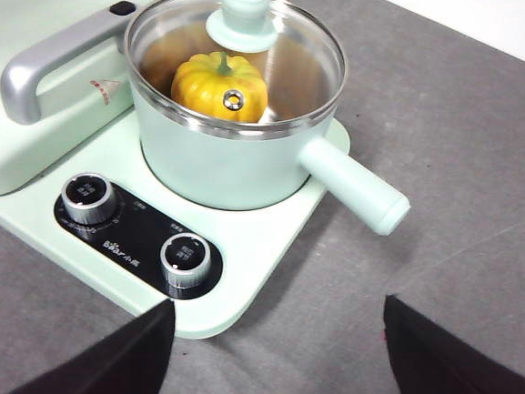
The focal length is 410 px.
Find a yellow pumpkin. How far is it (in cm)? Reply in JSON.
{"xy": [218, 86], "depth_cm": 32.8}
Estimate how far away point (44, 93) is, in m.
0.30
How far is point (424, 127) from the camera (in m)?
0.51
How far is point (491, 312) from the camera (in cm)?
37.6
